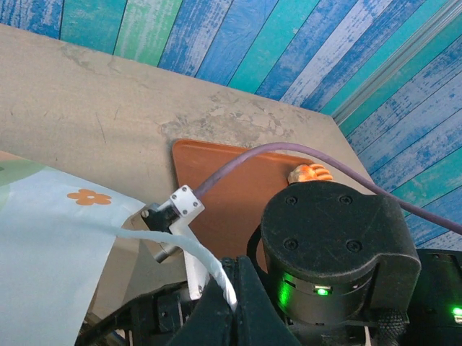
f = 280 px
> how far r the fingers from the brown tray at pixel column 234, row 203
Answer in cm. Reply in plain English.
About 38.1 centimeters.
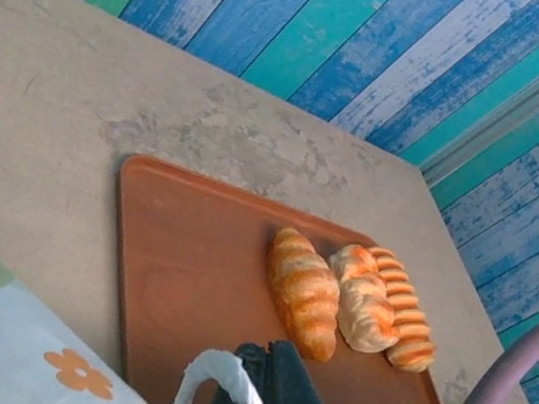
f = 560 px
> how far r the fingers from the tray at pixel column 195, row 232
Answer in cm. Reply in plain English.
About 42.3 centimeters.
